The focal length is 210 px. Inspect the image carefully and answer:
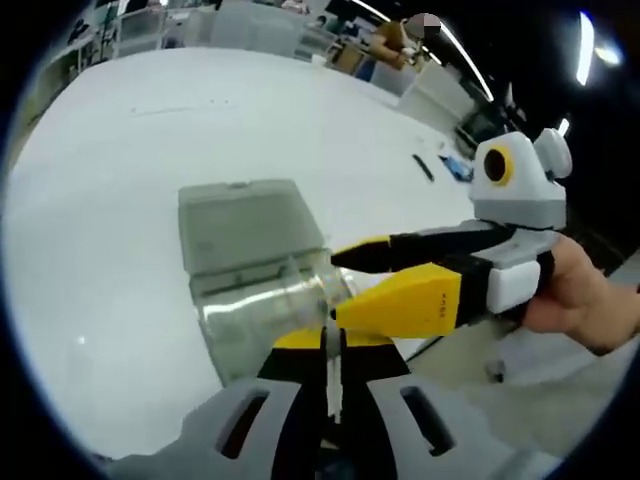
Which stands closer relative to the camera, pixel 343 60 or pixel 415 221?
pixel 415 221

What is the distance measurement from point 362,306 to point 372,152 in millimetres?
525

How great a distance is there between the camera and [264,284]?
0.790 feet

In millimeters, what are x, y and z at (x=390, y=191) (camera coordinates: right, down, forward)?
(141, -95, 470)

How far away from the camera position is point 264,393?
0.171ft

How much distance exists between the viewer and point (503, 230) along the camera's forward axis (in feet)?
0.387

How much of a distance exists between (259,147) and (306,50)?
2.561m

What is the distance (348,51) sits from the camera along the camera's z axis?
3.119m

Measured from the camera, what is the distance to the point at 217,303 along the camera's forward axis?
203mm

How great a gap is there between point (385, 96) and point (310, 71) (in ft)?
1.753

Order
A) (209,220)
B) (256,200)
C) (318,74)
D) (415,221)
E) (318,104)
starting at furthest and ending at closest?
1. (318,74)
2. (318,104)
3. (415,221)
4. (256,200)
5. (209,220)

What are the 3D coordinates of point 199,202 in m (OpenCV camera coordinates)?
(-0.162, -0.038, 0.229)

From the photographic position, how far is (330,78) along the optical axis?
788mm

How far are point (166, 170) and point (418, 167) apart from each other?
68.1 cm

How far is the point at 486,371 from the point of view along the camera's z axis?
1.356m

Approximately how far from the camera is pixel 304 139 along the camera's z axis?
16.68 inches

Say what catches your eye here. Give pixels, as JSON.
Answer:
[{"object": "transparent guide fixture", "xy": [265, 305]}, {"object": "white table", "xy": [120, 180]}]

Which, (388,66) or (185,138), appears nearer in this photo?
(185,138)
